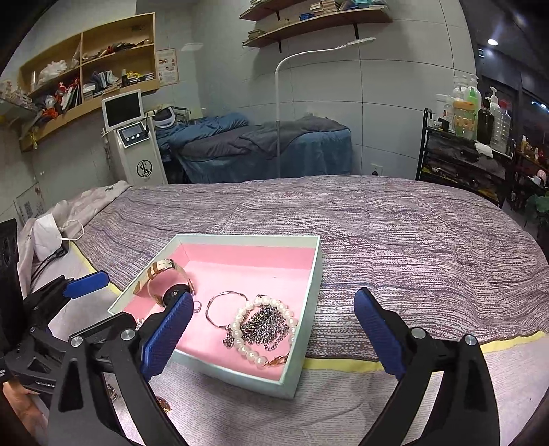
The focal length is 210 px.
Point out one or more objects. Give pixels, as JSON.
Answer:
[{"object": "silver chain", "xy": [264, 326]}, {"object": "pearl bracelet", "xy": [254, 350]}, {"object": "silver bangle", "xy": [223, 305]}]

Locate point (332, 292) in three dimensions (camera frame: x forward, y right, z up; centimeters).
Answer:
(20.5, 6.0, -6.3)

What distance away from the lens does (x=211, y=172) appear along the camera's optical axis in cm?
131.2

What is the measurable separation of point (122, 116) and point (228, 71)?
1255 mm

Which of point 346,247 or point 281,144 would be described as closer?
point 346,247

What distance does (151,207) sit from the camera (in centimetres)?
49.7

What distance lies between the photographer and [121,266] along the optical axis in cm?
30.3

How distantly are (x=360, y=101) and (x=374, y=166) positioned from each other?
1.450 feet

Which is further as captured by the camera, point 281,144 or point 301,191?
point 281,144

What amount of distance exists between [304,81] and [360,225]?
1.49 metres

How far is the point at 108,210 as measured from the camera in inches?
20.54

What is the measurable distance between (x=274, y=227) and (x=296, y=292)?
138 millimetres

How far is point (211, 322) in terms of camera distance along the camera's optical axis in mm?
200

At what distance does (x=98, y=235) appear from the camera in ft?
1.33

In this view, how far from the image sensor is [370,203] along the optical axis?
335 mm

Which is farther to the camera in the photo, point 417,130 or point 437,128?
point 417,130

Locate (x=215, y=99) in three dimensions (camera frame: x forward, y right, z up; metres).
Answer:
(2.179, -0.735, 1.639)

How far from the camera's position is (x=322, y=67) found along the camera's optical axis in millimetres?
1111
